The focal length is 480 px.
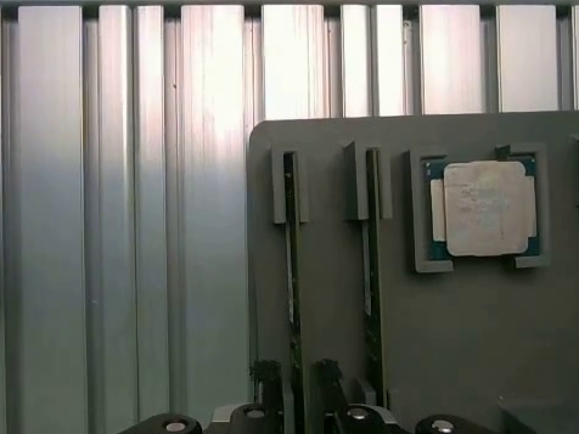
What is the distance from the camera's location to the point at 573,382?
239 millimetres

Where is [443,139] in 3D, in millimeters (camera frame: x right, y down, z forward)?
(74, -38, 237)

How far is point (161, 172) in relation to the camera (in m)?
0.23

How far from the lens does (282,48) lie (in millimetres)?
240

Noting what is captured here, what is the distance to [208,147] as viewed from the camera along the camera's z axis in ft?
0.77

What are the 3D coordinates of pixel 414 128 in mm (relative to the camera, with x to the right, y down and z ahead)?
(60, -43, 236)

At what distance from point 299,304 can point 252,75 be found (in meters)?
0.12

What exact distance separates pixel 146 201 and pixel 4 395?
0.12 meters

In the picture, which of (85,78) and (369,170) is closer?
(369,170)

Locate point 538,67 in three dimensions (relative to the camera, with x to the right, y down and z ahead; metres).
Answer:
(0.127, -0.076, 0.250)

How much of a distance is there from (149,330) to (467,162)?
0.17 metres

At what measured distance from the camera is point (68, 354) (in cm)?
22.7

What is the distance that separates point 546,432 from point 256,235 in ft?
0.50

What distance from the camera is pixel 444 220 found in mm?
223

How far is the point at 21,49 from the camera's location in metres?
0.23

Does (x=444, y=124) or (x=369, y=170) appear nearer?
(x=369, y=170)

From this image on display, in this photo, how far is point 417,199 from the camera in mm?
224

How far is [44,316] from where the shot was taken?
22.7 cm

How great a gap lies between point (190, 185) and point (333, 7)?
11.7 cm

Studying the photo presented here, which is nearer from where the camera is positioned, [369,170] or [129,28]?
[369,170]

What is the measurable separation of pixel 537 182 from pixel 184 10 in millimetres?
190
